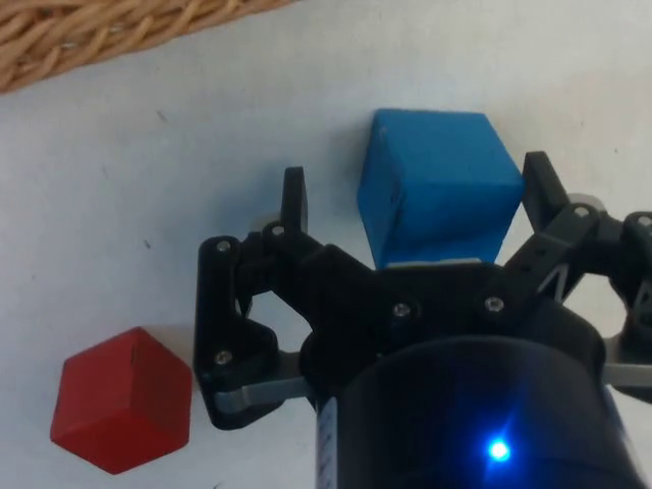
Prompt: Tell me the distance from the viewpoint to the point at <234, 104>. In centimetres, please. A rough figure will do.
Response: 24 cm

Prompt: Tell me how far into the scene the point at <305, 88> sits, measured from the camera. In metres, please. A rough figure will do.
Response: 0.24 m

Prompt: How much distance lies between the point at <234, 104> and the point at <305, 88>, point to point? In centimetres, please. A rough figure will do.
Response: 3 cm

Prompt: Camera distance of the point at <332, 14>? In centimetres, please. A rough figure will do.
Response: 22 cm

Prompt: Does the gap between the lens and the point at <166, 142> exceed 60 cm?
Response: no

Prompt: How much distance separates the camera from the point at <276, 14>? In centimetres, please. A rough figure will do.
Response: 22 cm

